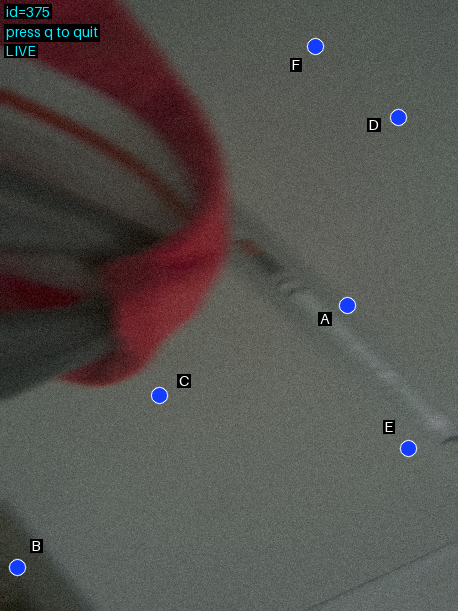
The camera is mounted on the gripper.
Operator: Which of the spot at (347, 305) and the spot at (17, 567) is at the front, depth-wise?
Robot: The spot at (347, 305).
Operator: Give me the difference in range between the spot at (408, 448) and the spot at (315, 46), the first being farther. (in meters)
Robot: Approximately 0.105 m.
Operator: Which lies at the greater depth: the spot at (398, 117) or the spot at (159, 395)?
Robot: The spot at (159, 395).
